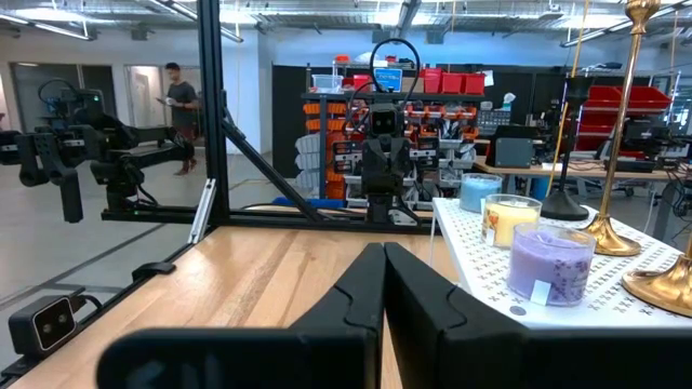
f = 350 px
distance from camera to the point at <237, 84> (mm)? 4853
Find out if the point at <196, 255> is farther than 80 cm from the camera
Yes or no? No
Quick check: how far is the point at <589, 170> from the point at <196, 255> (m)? 2.52
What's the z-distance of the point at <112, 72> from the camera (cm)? 458
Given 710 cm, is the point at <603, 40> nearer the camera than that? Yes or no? Yes
